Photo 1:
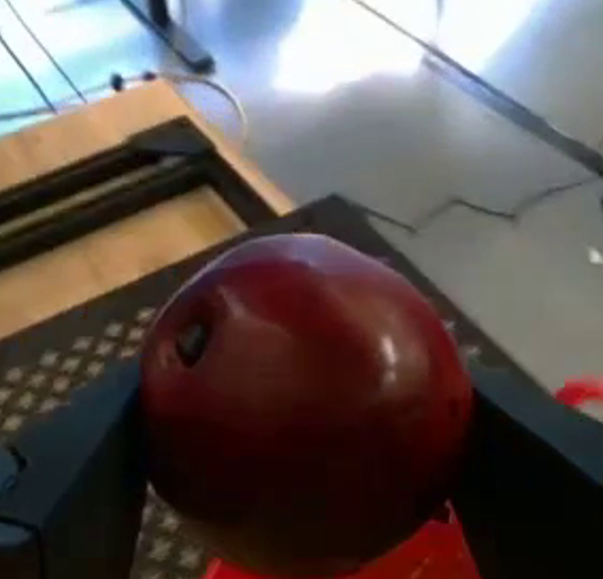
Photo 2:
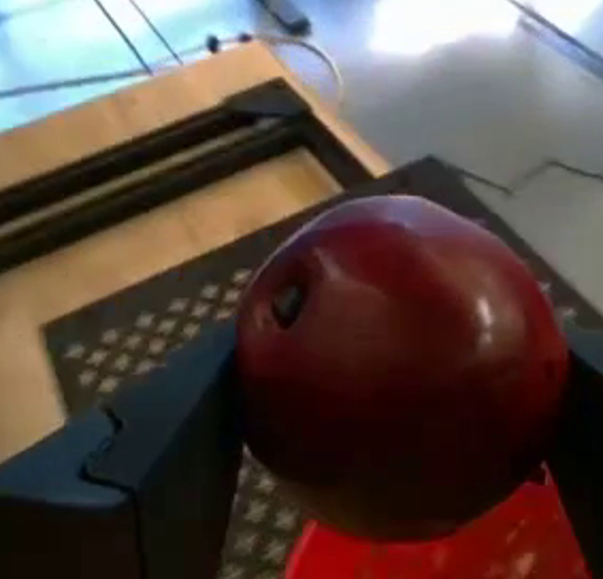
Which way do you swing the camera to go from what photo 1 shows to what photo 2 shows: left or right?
Left

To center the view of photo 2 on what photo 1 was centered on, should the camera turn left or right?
Right

